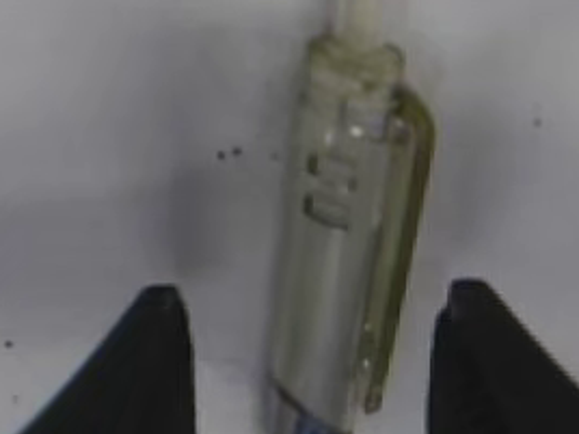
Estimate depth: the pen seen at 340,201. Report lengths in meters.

Approx. 0.118 m

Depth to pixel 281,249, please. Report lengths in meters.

Approx. 0.128 m

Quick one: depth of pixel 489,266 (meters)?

Approx. 0.132 m

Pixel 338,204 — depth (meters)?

Approx. 0.118 m

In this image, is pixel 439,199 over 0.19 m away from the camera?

Nope

